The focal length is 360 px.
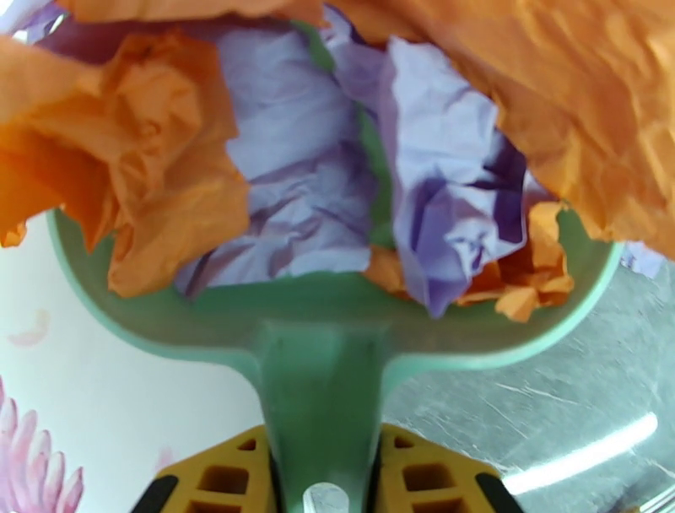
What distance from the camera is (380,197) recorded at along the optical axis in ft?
0.282

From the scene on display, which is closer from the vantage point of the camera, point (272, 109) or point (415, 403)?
point (272, 109)

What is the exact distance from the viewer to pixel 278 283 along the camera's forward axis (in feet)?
0.312

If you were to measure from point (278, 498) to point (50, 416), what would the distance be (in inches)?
10.93

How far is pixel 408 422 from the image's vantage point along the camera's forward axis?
39.3 cm

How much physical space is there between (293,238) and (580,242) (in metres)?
0.071

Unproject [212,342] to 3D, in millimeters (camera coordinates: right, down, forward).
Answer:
(-25, 17, 73)

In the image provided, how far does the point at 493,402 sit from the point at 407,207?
38.6cm

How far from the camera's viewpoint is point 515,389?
0.354 meters

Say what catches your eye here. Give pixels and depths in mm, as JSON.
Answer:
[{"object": "mint-green dustpan", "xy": [321, 338], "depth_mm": 74}]

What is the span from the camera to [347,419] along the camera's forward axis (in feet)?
0.235

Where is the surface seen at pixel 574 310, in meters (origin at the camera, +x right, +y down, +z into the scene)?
(0.052, 0.010, 0.061)

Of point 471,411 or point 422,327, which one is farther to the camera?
point 471,411

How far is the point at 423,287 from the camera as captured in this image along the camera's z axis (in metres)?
0.069

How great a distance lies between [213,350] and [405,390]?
37.6 cm

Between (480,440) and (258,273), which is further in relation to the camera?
(480,440)

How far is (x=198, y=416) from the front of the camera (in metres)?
0.390

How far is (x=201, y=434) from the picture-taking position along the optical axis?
0.380 metres
